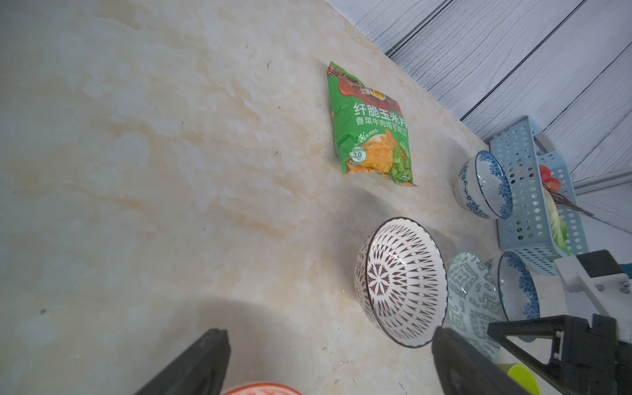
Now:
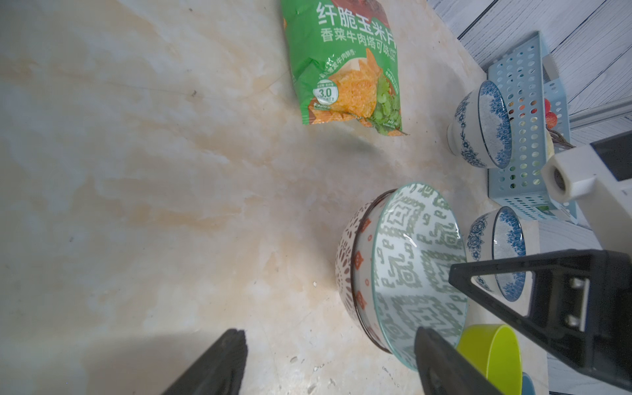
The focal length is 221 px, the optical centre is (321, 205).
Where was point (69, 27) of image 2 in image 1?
[223, 118]
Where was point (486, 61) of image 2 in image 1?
[487, 136]
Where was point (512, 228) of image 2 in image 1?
[521, 274]
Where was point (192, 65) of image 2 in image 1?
[277, 136]
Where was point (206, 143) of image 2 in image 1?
[280, 181]
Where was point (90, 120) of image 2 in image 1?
[224, 164]
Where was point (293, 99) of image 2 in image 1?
[334, 158]
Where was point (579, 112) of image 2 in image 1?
[584, 179]
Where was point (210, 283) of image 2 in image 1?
[273, 273]
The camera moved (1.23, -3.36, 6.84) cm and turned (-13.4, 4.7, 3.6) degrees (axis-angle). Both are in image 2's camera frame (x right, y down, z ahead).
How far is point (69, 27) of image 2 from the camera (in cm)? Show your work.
In image 1: (223, 118)
Lens distortion: small, but non-square pixels can throw off triangulation
Depth ≈ 11.7 cm
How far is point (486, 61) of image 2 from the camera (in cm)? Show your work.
In image 1: (487, 136)
Lens distortion: small, but non-square pixels can throw off triangulation
Depth ≈ 45.1 cm
